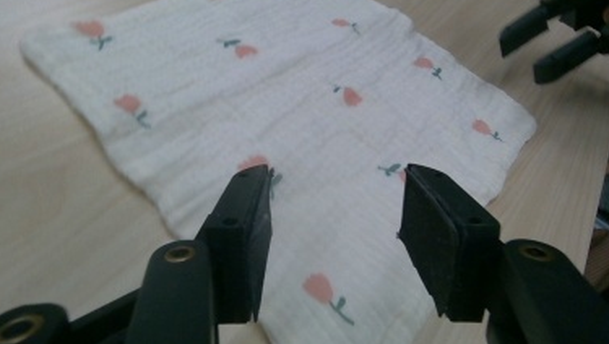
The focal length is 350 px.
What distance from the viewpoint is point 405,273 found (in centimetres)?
19.1

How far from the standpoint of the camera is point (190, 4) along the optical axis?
0.274 metres

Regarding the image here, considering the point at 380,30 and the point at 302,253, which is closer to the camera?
the point at 302,253

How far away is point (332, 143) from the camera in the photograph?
0.229 m

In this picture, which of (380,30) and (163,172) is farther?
(380,30)

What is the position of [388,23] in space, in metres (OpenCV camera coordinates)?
(0.080, -0.141, 0.332)

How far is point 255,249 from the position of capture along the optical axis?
0.273 feet

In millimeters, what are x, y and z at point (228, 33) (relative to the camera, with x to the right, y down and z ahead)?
(-58, -105, 266)

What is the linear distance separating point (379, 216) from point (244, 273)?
14.4cm

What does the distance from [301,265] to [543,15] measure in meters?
0.277

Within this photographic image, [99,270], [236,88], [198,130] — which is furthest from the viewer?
[236,88]

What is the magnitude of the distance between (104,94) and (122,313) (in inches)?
7.05

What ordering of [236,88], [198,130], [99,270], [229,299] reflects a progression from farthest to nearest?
1. [236,88]
2. [198,130]
3. [99,270]
4. [229,299]

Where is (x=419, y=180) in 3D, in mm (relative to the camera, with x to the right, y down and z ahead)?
(31, 2, 94)

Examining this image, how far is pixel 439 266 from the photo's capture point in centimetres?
8.1

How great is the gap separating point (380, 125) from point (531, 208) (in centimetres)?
11.8

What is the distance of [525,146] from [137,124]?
0.925 ft

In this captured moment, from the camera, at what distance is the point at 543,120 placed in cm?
30.5

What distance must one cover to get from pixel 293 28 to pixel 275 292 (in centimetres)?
21.4

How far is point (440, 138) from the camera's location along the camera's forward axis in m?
0.258

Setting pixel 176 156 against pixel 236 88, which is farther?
pixel 236 88

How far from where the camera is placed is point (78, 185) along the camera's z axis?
0.173 metres

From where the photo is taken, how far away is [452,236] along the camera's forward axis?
0.074 meters
